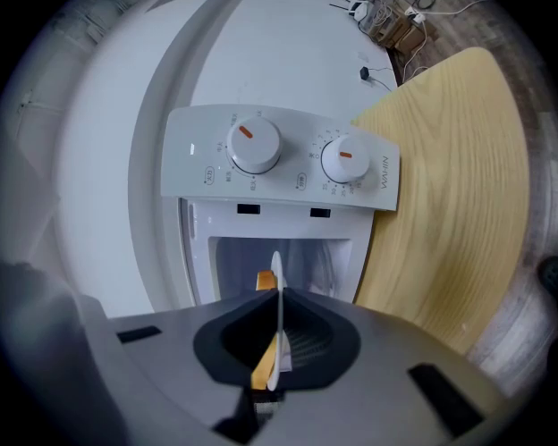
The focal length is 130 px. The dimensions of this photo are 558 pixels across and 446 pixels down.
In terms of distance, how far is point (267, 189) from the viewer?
105 millimetres

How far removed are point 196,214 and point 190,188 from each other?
0.141ft

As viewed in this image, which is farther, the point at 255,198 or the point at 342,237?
the point at 342,237

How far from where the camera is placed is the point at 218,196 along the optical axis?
10.0cm

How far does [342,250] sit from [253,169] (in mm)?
167

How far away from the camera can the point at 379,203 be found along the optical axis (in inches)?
4.90

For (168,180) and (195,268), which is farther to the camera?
(195,268)

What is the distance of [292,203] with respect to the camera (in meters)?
0.13

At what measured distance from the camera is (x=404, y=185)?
13.0cm

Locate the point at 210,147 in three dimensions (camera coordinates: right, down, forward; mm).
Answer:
(-53, -58, 91)

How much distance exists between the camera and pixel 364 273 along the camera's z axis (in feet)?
0.64

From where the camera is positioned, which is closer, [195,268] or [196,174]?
[196,174]

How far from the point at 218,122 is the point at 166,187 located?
6.7 cm

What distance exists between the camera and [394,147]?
0.378 ft

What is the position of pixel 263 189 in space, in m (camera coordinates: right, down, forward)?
(-0.012, -0.026, 0.104)

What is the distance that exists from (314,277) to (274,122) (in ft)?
0.94

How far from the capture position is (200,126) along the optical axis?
86 millimetres

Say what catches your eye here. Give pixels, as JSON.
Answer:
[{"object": "food", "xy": [264, 281]}, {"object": "plate", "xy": [281, 309]}]
